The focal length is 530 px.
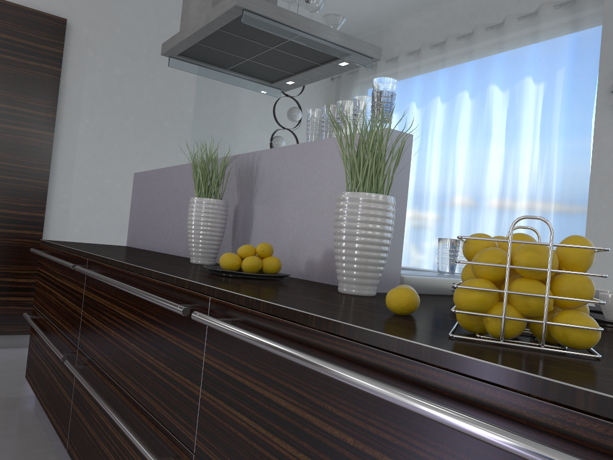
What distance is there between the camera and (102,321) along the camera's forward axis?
180 cm

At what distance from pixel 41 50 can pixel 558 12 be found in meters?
4.03

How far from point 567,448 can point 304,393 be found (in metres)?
0.43

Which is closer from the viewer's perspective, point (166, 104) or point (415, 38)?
point (166, 104)

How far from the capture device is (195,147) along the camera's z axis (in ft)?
18.5

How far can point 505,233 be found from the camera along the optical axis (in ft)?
14.7

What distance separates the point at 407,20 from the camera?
5755 millimetres

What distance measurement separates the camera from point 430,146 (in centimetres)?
526

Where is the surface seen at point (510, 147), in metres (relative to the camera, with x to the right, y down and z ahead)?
(1.72, -0.70, 4.48)

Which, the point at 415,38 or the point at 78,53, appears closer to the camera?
the point at 78,53

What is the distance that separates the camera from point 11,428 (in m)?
2.43

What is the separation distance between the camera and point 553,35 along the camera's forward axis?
4269 millimetres

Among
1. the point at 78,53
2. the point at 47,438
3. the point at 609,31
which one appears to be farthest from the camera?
the point at 78,53

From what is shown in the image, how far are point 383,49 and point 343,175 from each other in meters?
4.91

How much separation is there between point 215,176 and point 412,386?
4.79 ft

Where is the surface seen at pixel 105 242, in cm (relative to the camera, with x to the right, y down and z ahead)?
(-163, 10, 431)

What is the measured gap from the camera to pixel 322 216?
164 cm

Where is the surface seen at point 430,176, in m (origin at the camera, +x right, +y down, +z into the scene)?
(1.22, -0.53, 5.23)

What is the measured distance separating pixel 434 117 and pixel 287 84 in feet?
7.21

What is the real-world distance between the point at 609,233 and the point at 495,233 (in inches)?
37.2

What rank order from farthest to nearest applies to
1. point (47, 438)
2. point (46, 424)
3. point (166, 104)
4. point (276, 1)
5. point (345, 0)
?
point (345, 0) → point (166, 104) → point (276, 1) → point (46, 424) → point (47, 438)

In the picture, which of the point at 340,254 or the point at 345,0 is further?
the point at 345,0

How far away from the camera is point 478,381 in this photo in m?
0.59
